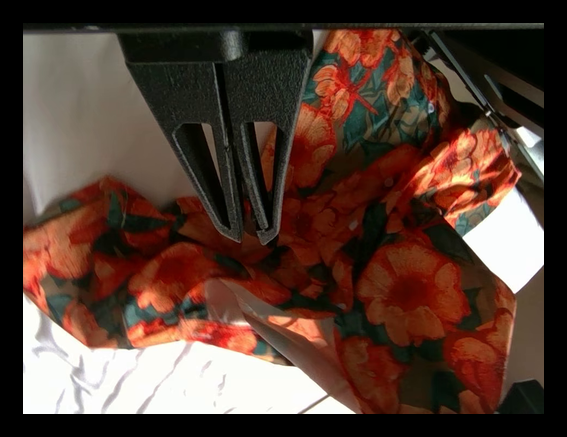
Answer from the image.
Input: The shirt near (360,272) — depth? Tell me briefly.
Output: About 37.6 cm.
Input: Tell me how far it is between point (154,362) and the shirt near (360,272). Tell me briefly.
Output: About 33.2 cm.
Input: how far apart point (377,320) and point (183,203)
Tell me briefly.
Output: Close to 23.2 cm.
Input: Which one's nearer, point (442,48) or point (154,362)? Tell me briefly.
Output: Pretty sure it's point (442,48).
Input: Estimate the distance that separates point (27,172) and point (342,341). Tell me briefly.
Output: Roughly 32.5 cm.
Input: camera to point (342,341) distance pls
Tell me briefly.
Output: I'd say 33.5 cm.
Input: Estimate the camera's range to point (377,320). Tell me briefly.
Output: It's roughly 34.2 cm from the lens.
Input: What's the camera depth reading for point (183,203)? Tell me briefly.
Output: 37.0 cm from the camera.
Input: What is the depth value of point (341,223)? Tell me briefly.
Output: Around 42.7 cm.
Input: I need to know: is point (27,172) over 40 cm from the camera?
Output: no
